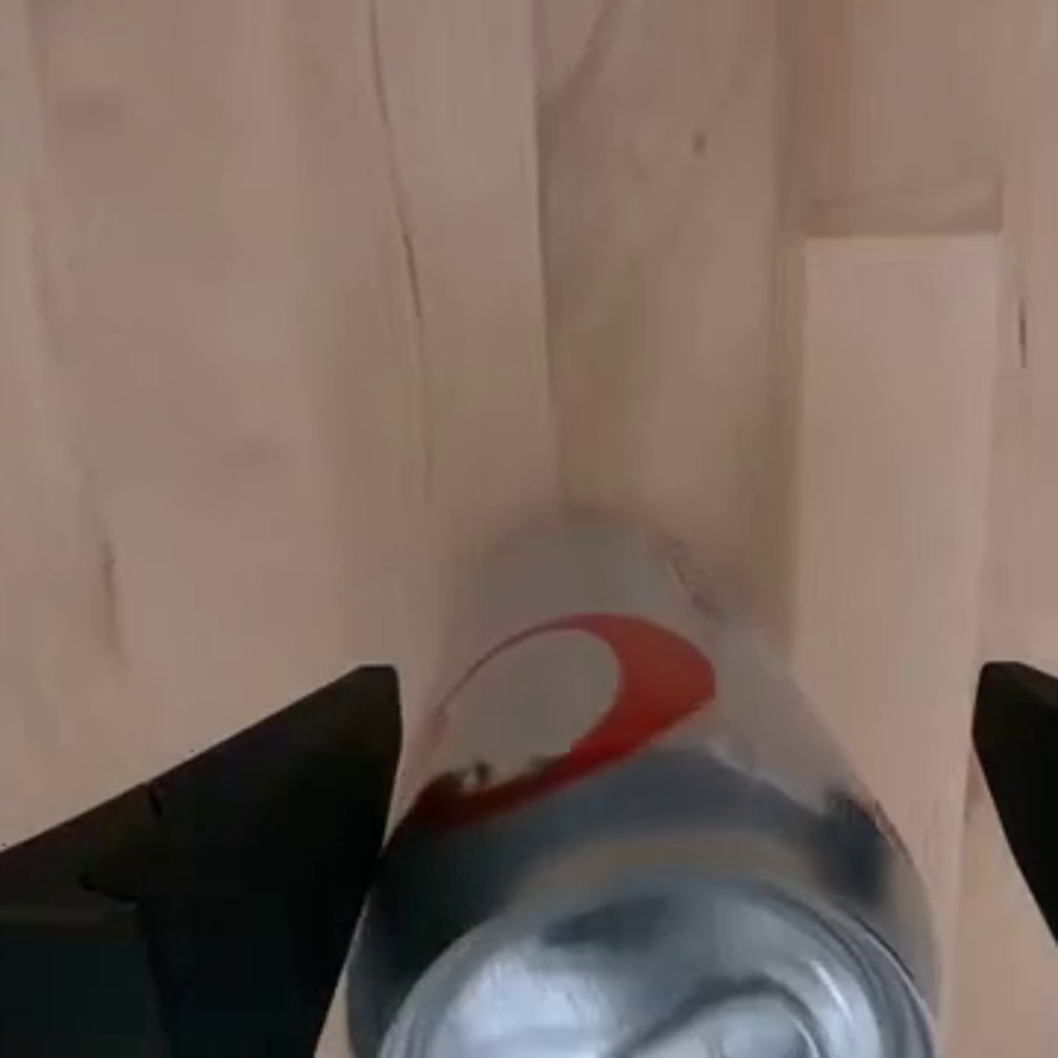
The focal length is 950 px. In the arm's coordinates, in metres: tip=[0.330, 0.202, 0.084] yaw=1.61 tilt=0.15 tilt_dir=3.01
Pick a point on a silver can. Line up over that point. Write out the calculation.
Silver can: pixel (648, 897)
Going straight down, the gripper lands at: (704, 694)
Gap right in the picture ≈ -0.008 m
Gap up in the picture ≈ -0.005 m
Picture right, in the arm's axes = (cos(yaw), sin(yaw)) = (cos(1.61), sin(1.61)) = (-0.039, 0.999)
Picture up, in the arm's axes = (-sin(yaw), cos(yaw)) = (-0.999, -0.039)
Move = gap right * picture right + gap up * picture up = -0.008 * (-0.039, 0.999) + (-0.005) * (-0.999, -0.039) = (0.005, -0.008) m
New position = tip + move = (0.330, 0.202) + (0.005, -0.008) = (0.335, 0.194) m
Length of the move = sqrt(0.005^2 + (-0.008)^2) = 0.009 m
Lined up already (within 0.02 m)? 0.009 < 0.02, so yes
